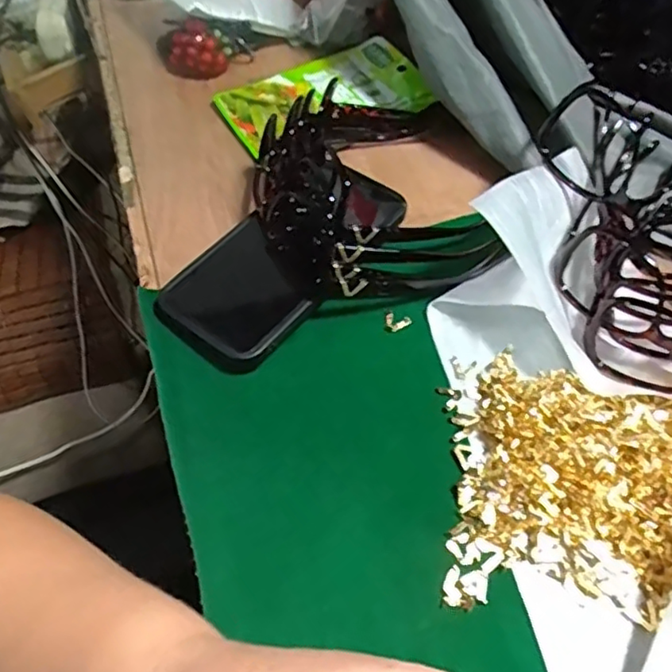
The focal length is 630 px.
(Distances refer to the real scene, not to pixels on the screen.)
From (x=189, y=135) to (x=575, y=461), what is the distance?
0.36m

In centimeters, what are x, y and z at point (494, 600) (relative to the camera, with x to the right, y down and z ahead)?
(7.6, 12.7, 30.4)

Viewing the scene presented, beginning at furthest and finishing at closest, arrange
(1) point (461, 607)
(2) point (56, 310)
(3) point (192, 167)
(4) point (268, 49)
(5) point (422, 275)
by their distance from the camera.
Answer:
(2) point (56, 310), (4) point (268, 49), (3) point (192, 167), (5) point (422, 275), (1) point (461, 607)

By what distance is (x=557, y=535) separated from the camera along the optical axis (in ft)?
1.03

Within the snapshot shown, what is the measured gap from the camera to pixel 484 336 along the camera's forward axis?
382 mm

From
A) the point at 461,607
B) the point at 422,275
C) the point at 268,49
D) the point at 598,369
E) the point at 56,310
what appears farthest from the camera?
the point at 56,310

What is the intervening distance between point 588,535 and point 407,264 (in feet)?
0.60

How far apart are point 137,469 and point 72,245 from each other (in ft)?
1.26

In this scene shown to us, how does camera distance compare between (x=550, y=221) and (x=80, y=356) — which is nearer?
(x=550, y=221)

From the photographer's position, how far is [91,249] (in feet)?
2.83

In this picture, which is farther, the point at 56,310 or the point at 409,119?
the point at 56,310

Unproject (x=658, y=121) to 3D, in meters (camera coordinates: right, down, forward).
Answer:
(0.219, -0.146, 0.430)

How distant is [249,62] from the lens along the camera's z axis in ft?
1.77

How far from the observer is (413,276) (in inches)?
15.36

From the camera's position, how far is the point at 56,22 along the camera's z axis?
25.69 inches

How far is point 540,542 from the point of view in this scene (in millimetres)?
315

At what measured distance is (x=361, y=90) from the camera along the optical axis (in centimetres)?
50.9

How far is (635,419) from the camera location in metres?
0.33

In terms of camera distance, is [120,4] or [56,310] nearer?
[120,4]

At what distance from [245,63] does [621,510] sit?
0.45m

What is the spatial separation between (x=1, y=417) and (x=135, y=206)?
591 millimetres

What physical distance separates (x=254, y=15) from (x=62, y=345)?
1.785ft

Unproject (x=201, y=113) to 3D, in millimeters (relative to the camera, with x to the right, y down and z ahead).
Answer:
(-107, -178, 503)
